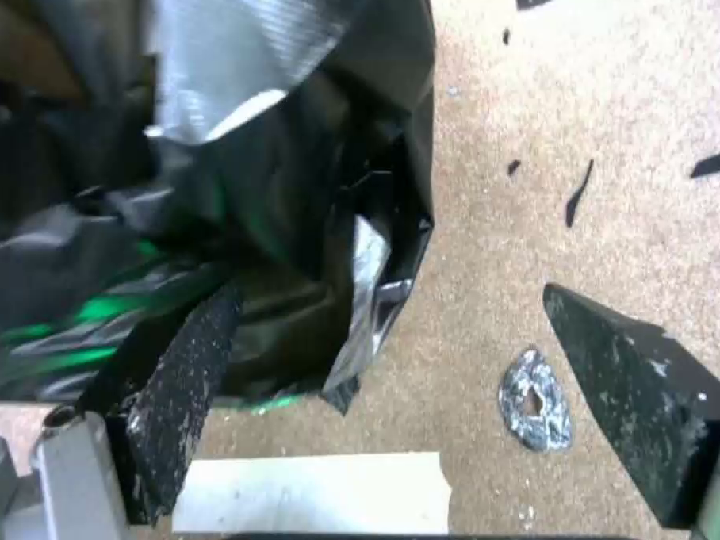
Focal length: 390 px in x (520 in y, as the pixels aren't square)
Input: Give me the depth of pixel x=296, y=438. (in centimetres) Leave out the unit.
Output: 38.8
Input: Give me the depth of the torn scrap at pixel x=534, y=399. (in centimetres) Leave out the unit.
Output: 34.1
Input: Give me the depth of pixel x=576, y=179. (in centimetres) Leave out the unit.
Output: 36.5
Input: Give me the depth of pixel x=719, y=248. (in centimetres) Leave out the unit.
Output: 32.3
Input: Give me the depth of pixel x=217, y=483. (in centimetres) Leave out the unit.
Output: 39.4
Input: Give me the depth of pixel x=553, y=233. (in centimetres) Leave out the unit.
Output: 36.1
